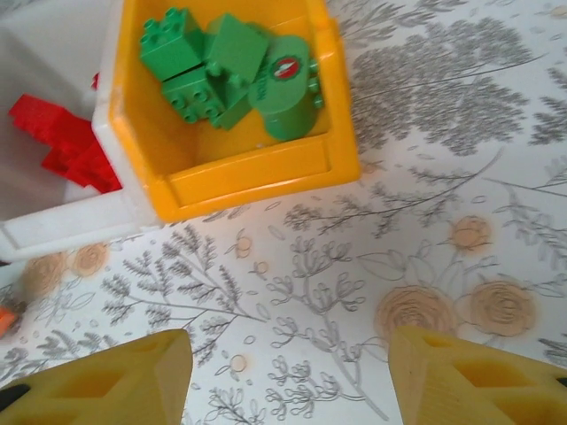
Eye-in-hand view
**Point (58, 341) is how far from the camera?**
approx. 23.0 centimetres

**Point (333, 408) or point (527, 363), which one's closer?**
point (527, 363)

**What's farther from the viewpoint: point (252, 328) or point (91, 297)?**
point (91, 297)

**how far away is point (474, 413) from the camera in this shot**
approx. 5.4 centimetres

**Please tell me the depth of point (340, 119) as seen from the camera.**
approx. 16.9 centimetres

